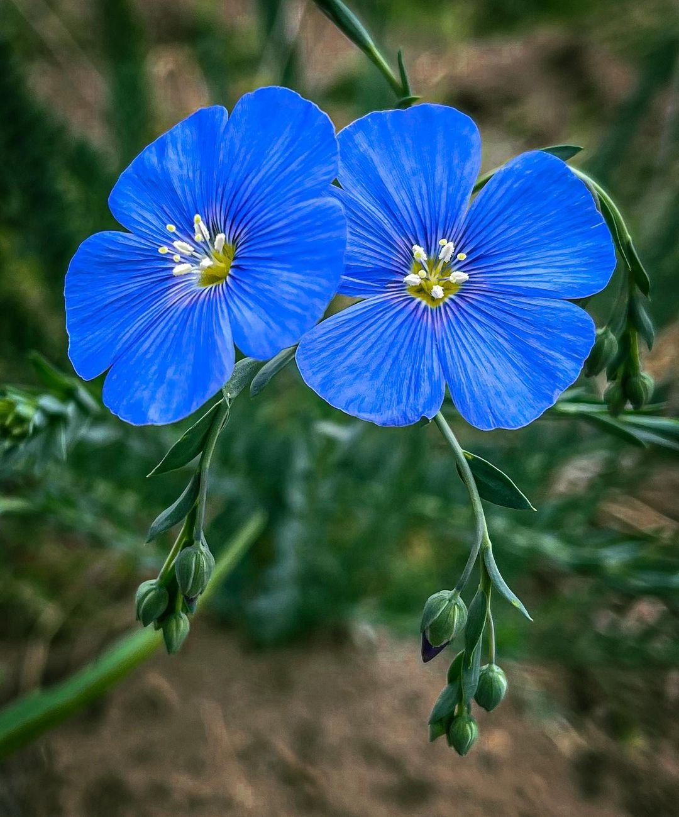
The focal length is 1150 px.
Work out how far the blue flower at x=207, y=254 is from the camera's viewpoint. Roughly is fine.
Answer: 14 centimetres.
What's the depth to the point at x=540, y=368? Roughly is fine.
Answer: 12 centimetres.
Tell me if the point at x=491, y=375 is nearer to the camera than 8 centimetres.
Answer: No.
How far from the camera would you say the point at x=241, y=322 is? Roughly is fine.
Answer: 12 centimetres.
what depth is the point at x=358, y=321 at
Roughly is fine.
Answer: 13 centimetres.
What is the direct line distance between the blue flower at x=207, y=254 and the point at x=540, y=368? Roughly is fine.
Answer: 4 centimetres.
